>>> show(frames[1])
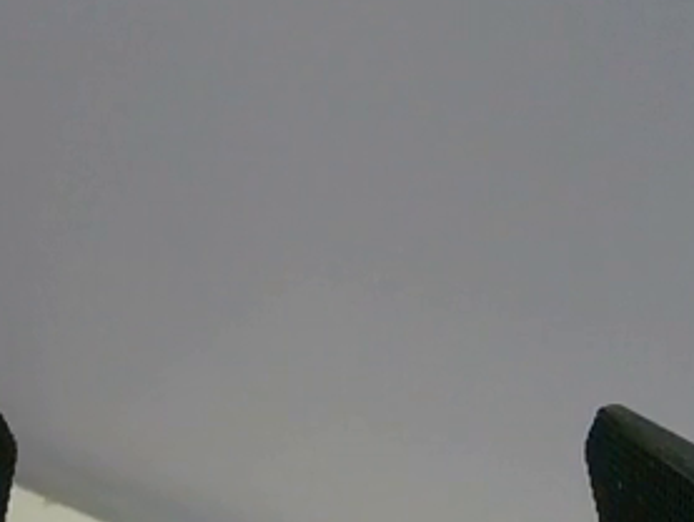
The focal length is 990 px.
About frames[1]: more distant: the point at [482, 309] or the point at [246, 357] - the point at [246, 357]
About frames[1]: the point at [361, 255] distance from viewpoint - 59 centimetres
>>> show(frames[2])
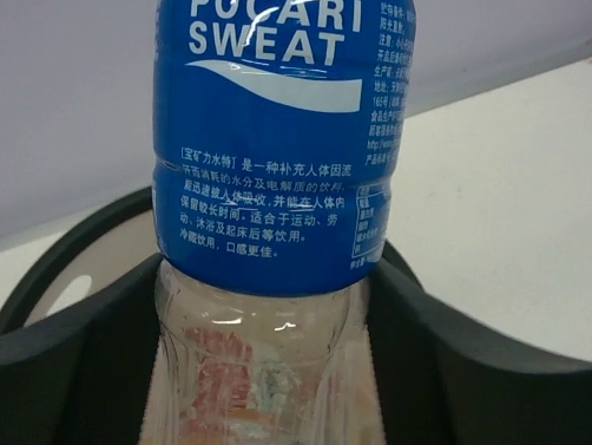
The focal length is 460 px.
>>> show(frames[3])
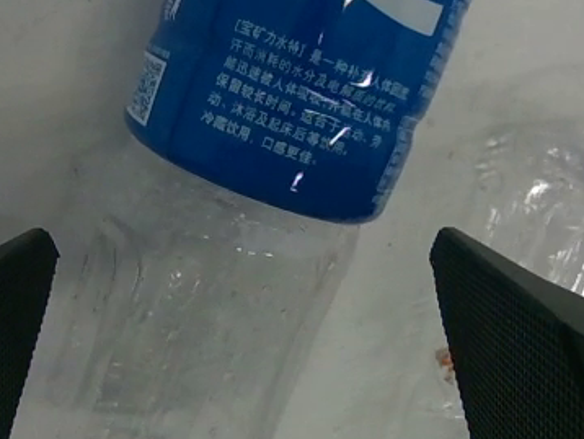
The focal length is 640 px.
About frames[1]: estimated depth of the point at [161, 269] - 68 centimetres
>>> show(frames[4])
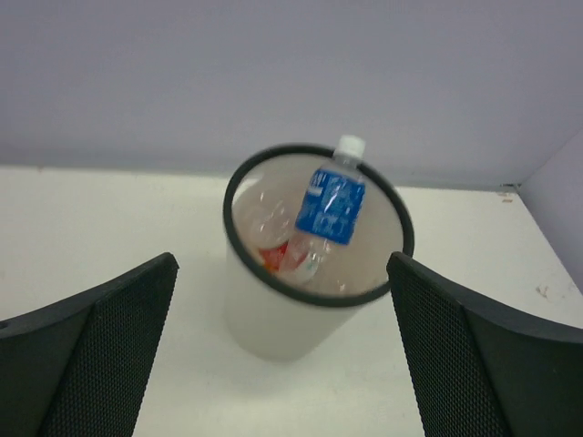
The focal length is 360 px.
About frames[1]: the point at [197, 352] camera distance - 70 centimetres
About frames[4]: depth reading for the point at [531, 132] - 74 centimetres
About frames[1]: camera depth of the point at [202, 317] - 68 centimetres
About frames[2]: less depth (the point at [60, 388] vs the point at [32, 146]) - the point at [60, 388]
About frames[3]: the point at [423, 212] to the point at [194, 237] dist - 8 centimetres
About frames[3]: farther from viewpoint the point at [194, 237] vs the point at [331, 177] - the point at [194, 237]
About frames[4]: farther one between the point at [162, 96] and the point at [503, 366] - the point at [162, 96]
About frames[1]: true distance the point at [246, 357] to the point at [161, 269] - 8 centimetres
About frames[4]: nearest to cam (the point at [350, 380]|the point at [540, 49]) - the point at [350, 380]
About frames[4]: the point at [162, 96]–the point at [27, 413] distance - 55 centimetres
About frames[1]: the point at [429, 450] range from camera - 63 centimetres
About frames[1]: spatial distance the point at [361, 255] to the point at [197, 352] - 17 centimetres
